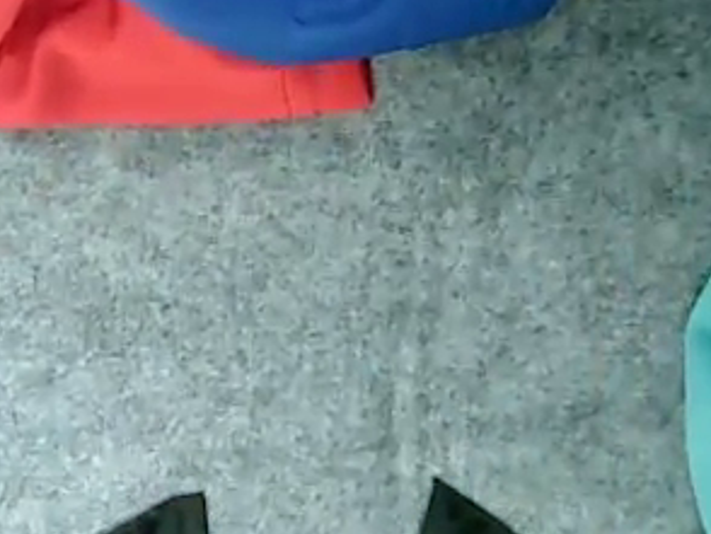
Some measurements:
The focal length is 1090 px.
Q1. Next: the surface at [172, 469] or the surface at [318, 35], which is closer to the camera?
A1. The surface at [318, 35].

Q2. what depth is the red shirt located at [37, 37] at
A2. Approx. 22.2 centimeters.

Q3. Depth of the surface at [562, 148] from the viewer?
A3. Approx. 23.6 centimeters.

